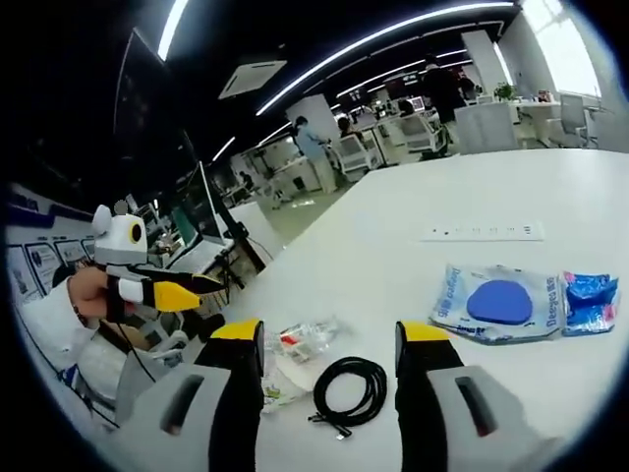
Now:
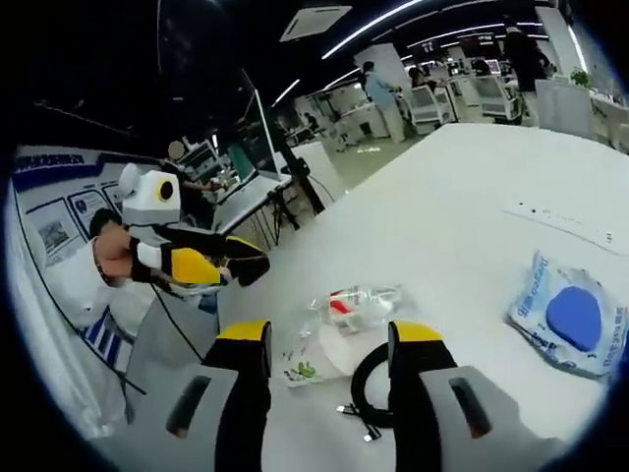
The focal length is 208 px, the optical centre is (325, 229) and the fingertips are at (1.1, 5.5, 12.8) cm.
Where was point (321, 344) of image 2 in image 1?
[281, 369]
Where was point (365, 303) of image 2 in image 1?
[307, 334]
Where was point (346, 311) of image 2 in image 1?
[294, 342]
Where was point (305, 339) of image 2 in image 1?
[266, 368]
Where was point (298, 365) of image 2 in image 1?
[265, 389]
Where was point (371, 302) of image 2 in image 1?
[312, 332]
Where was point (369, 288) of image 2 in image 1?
[308, 323]
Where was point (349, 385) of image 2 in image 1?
[311, 399]
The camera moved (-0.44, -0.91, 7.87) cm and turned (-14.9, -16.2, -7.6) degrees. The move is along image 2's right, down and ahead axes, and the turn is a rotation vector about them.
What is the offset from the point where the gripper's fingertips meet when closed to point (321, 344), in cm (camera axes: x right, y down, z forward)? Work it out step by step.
Match in image 1: (281, 369)
Lens distortion: too large to triangulate
Depth ≈ 19.6 cm
Right of the camera ≈ -0.4 cm
Down from the camera ≈ 12.2 cm
Offset = (right, down, depth) − fingertips = (-0.4, 12.2, 19.6) − (1.1, 5.5, 12.8) = (-1.5, 6.7, 6.8) cm
Is that point where the fingertips would close? no
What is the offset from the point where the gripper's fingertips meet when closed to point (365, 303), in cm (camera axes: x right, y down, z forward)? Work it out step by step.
Match in image 1: (307, 334)
Lens distortion: too large to triangulate
Depth ≈ 23.6 cm
Right of the camera ≈ 4.8 cm
Down from the camera ≈ 8.9 cm
Offset = (right, down, depth) − fingertips = (4.8, 8.9, 23.6) − (1.1, 5.5, 12.8) = (3.7, 3.4, 10.8) cm
Is that point where the fingertips would close? no
